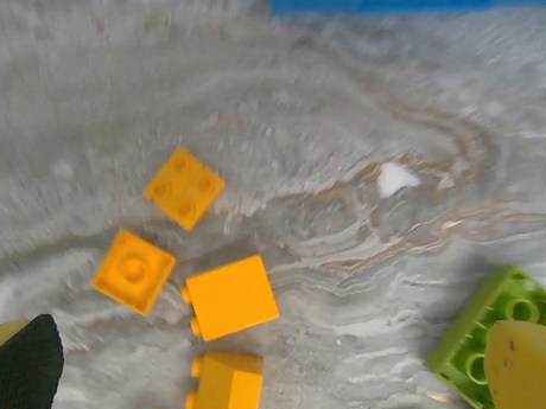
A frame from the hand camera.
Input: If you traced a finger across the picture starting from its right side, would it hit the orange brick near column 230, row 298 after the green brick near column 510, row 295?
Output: yes
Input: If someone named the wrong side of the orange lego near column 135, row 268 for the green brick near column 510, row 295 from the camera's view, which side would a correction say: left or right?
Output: right
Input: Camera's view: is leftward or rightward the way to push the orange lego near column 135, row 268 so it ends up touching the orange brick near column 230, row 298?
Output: rightward
